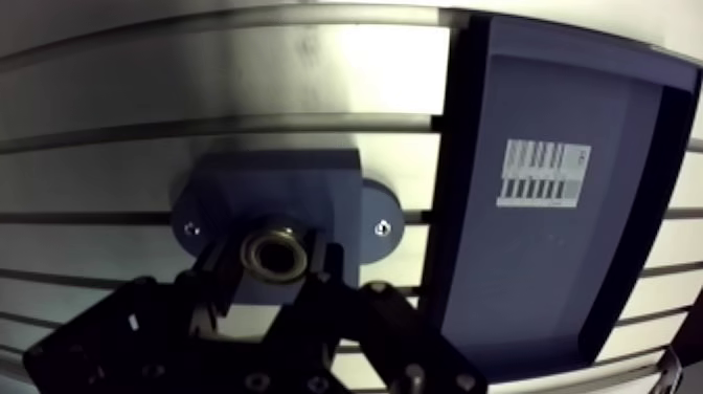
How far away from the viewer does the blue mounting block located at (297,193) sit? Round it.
About 7 inches.

